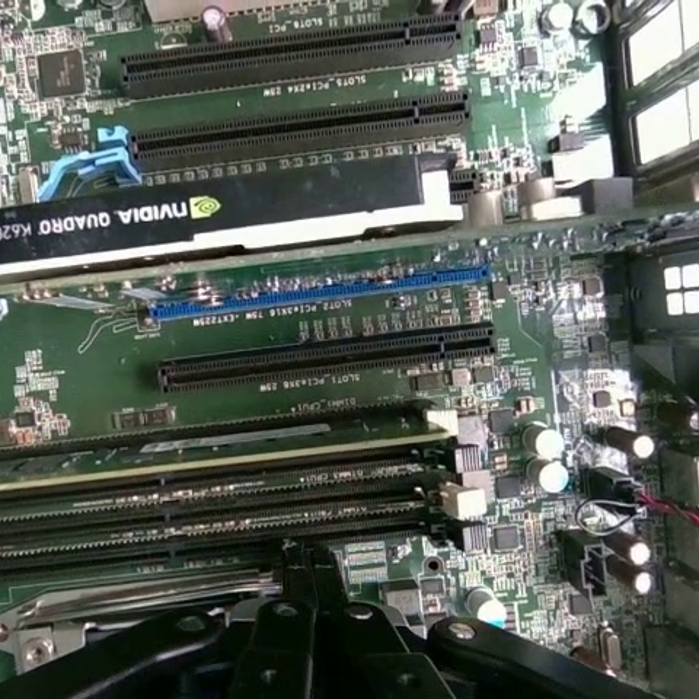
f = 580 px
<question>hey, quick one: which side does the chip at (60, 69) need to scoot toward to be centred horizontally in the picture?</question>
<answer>right</answer>
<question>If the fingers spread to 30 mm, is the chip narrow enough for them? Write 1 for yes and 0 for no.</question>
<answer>1</answer>
